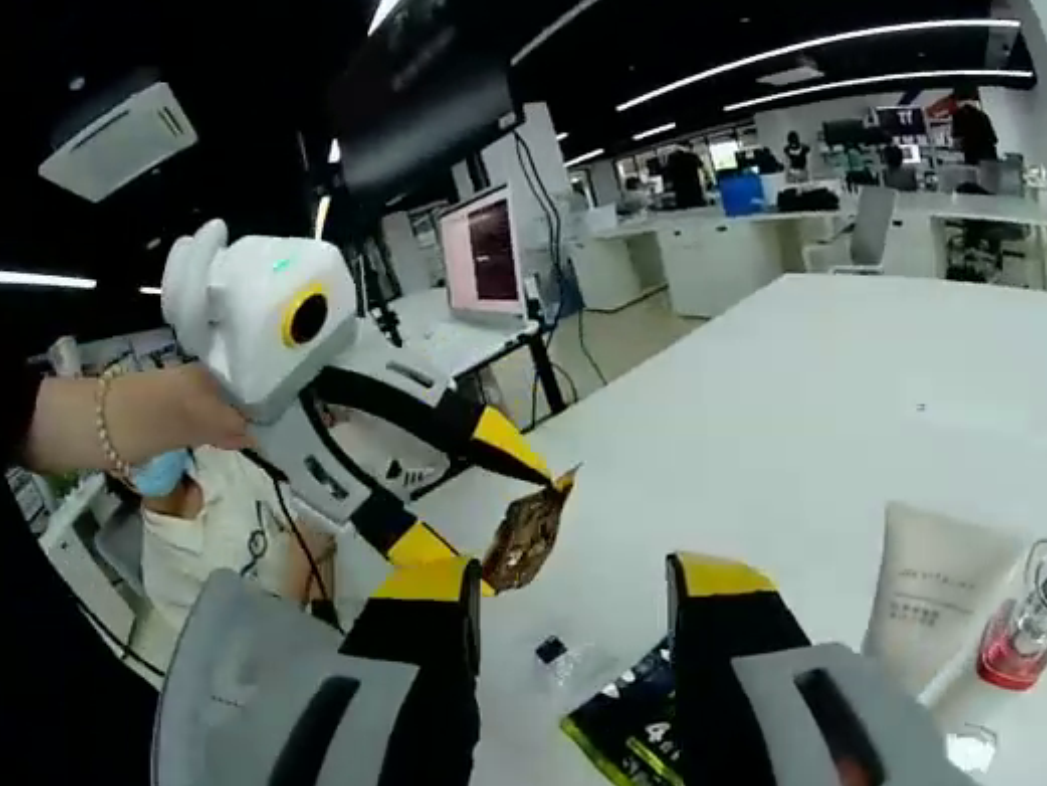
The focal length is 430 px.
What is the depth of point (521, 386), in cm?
223.0
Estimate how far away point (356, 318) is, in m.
0.193
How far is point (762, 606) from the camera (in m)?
0.077
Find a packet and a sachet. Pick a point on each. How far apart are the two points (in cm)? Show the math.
Packet: pixel (630, 724), depth ≈ 20.8 cm
Sachet: pixel (527, 533), depth ≈ 17.4 cm
Difference in the image plane ≈ 17.3 cm
Depth difference = 20.8 - 17.4 = 3.4 cm
Total distance = √(difference in the image plane² + depth difference²) = √(17.3² + 3.4²) = 17.6 cm
